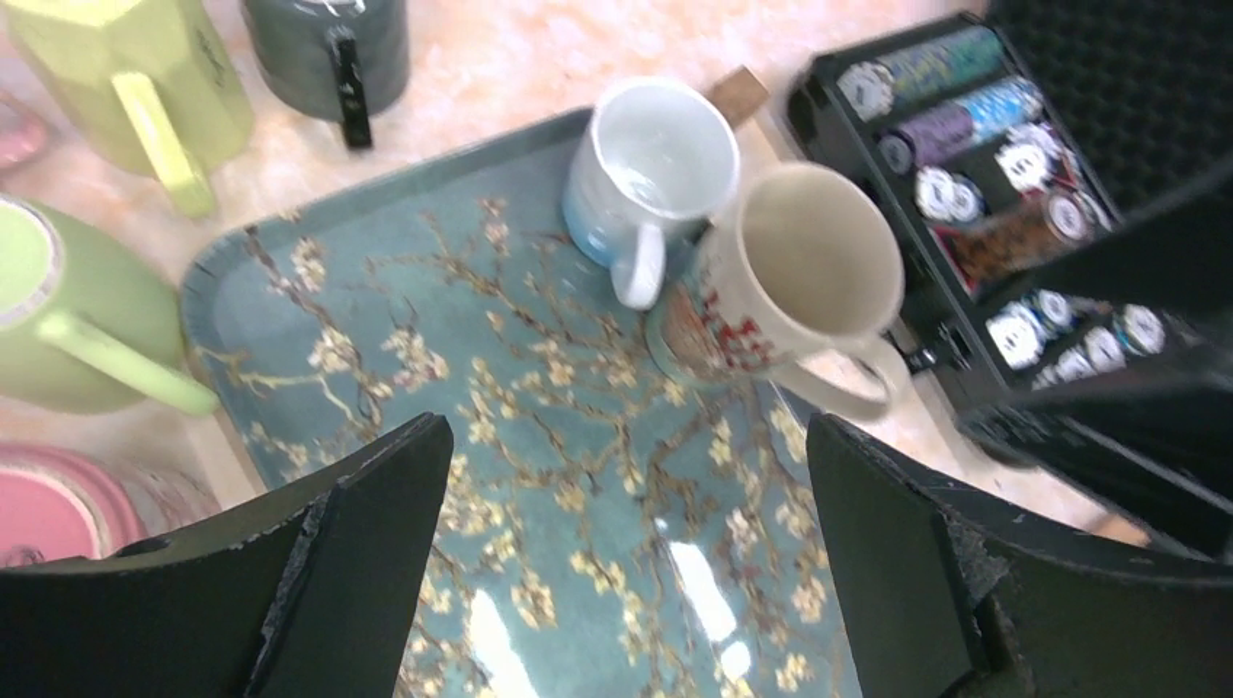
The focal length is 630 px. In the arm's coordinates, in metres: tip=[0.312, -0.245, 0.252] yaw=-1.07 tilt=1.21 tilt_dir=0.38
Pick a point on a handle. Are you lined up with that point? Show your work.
Handle: pixel (66, 330)
Spot straight below the gripper: (507, 506)
Gap right in the image ≈ -0.183 m
Gap up in the image ≈ 0.053 m
Image right, in the arm's axes = (cos(yaw), sin(yaw)) = (cos(-1.07), sin(-1.07)) = (0.480, -0.877)
Image up, in the arm's axes = (-sin(yaw), cos(yaw)) = (0.877, 0.480)
Move = gap right × image right + gap up × image up = -0.183 × (0.480, -0.877) + 0.053 × (0.877, 0.480) = (-0.041, 0.186) m
New position = tip + move = (0.312, -0.245) + (-0.041, 0.186) = (0.271, -0.059) m
Distance to move = √((-0.041)² + 0.186²) = 0.190 m
Lined up (within 0.02 m)? 0.190 ≥ 0.02, so no
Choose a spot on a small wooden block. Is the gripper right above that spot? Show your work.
Small wooden block: pixel (737, 95)
Spot straight below the gripper: (507, 506)
Gap right in the image ≈ 0.144 m
Gap up in the image ≈ 0.290 m
Image right, in the arm's axes = (cos(yaw), sin(yaw)) = (cos(-1.07), sin(-1.07)) = (0.480, -0.877)
Image up, in the arm's axes = (-sin(yaw), cos(yaw)) = (0.877, 0.480)
Move = gap right × image right + gap up × image up = 0.144 × (0.480, -0.877) + 0.290 × (0.877, 0.480) = (0.323, 0.013) m
New position = tip + move = (0.312, -0.245) + (0.323, 0.013) = (0.635, -0.232) m
Distance to move = √(0.323² + 0.013²) = 0.323 m
Lined up (within 0.02 m)? 0.323 ≥ 0.02, so no
